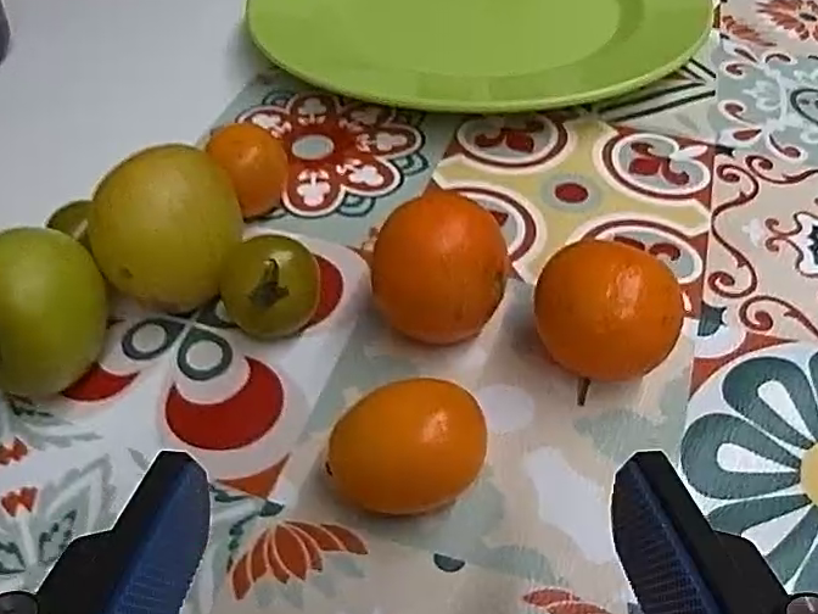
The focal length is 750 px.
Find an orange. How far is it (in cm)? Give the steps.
Location: (409, 446)
Edges: (328, 446), (486, 446)
Apparent size = 486 - 328 = 158 px
Real size ≈ 3.7 cm
Distance = focal length × real size / apparent size = 750 × 3.7 / 158 = 17.6 cm
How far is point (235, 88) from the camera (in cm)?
32.2
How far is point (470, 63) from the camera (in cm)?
31.3
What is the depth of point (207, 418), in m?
0.203
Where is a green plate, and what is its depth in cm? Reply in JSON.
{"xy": [354, 12], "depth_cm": 35.2}
